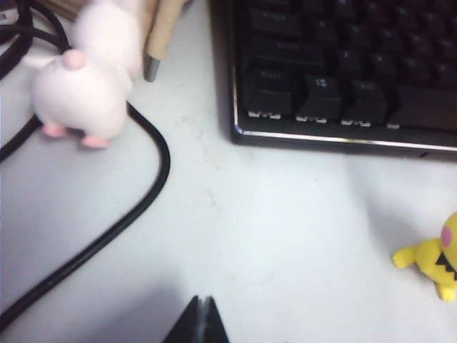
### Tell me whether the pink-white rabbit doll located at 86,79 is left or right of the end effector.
left

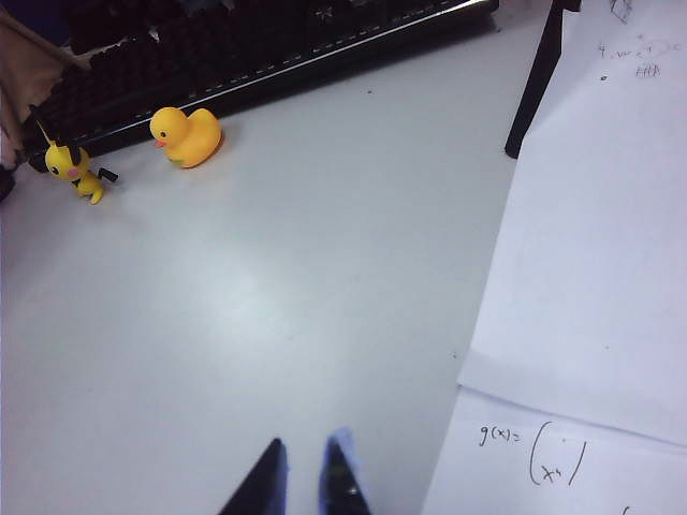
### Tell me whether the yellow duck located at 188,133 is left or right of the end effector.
left

